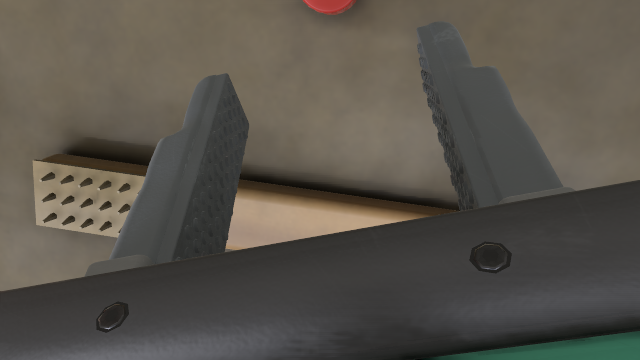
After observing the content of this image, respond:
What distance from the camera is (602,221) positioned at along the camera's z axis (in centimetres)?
5.9

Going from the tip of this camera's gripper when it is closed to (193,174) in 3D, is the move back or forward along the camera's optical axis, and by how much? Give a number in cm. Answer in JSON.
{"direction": "back", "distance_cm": 3.8}

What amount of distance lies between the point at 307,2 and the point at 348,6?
0.055 ft

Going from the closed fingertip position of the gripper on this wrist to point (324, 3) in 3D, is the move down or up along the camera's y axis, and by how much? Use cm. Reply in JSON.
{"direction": "up", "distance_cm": 3.9}

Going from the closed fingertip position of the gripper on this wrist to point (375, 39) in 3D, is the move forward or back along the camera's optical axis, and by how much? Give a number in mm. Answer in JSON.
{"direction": "forward", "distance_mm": 64}

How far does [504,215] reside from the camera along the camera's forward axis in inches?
2.49

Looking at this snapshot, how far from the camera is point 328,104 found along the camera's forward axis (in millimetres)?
224

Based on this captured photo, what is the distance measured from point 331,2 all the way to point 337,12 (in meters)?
0.010

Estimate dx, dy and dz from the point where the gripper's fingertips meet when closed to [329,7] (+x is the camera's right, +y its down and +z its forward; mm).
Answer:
(2, -38, 46)

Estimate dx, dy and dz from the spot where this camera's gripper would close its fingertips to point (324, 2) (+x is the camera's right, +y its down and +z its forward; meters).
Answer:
(0.000, -0.040, 0.045)

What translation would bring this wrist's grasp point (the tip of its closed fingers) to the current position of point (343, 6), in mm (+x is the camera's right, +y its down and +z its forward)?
(7, -38, 45)

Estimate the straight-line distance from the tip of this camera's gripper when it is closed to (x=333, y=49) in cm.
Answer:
7.3

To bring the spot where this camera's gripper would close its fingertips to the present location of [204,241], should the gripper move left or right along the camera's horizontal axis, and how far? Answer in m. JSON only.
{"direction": "left", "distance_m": 0.027}

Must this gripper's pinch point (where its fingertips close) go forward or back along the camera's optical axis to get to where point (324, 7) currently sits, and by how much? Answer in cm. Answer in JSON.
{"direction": "forward", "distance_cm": 4.6}

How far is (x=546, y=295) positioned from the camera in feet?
0.176

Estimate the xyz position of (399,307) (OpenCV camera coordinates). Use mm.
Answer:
(9, 15, 57)

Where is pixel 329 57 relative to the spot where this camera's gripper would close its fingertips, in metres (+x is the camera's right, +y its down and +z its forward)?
(0.002, -0.024, 0.069)

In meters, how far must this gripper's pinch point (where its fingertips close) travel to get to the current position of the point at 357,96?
0.074

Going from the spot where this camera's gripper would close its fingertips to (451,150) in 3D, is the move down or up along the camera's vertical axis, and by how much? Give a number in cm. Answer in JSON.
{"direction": "down", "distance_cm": 2.4}
